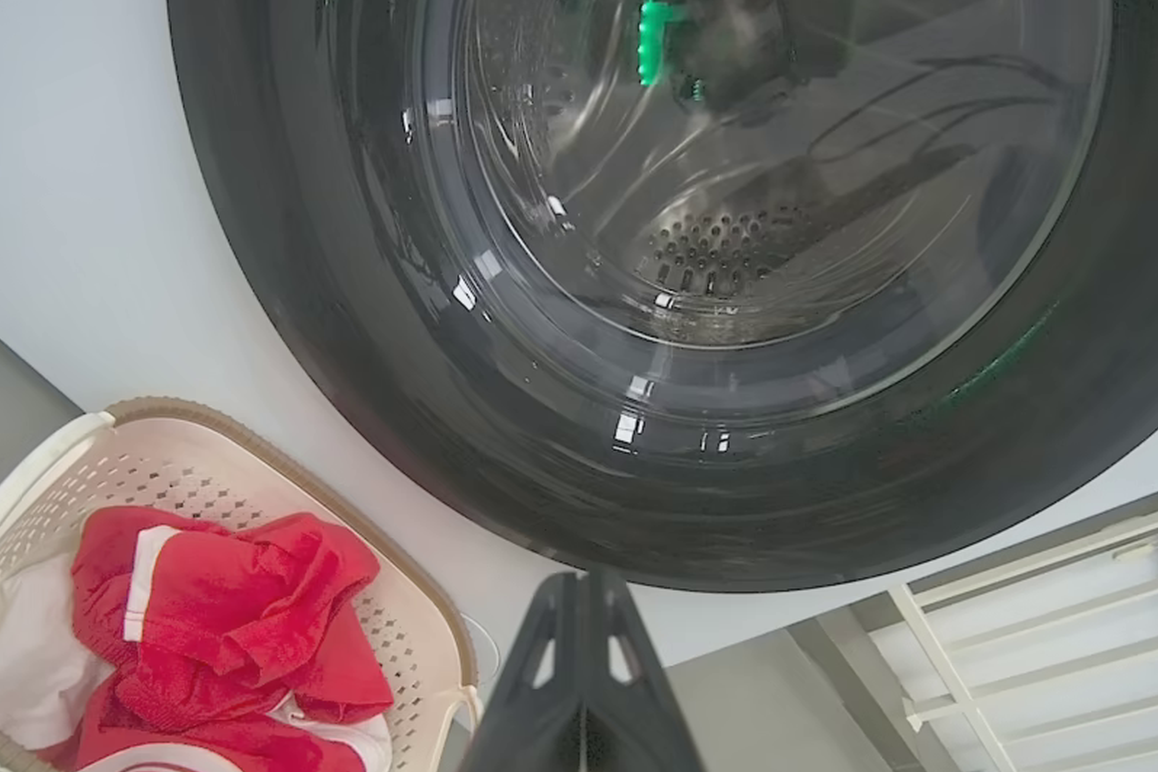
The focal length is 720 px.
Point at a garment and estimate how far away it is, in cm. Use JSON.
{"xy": [234, 743], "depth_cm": 40.4}
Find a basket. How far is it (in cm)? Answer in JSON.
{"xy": [156, 452], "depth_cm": 42.7}
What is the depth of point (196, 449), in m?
0.439
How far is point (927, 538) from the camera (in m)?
0.379
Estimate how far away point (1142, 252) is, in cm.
29.3
